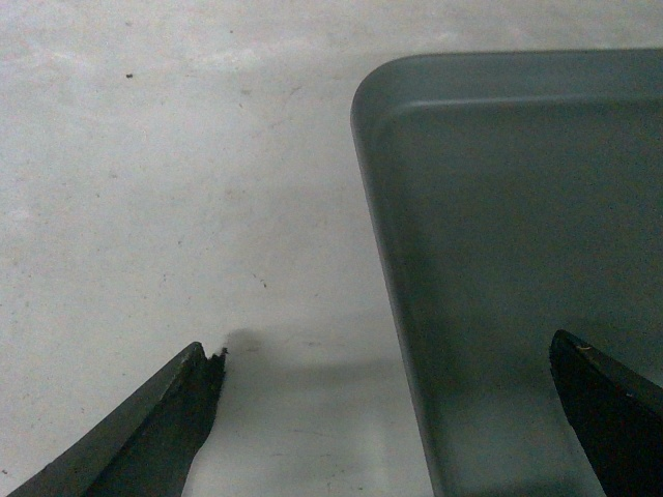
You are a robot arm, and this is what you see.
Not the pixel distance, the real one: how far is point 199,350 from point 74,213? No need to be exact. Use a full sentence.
The straight-line distance between point 199,350 and point 74,213 is 7 cm.

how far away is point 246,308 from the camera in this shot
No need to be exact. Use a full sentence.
The depth of point 246,308 is 12 cm.

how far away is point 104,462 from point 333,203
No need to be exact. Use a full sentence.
The Euclidean distance from point 333,203 to point 104,462 measures 9 cm.

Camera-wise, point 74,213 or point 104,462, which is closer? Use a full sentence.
Measured from the camera, the closer of point 74,213 and point 104,462 is point 104,462.

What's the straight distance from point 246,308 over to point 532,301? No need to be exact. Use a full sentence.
The direct distance between point 246,308 and point 532,301 works out to 8 cm.

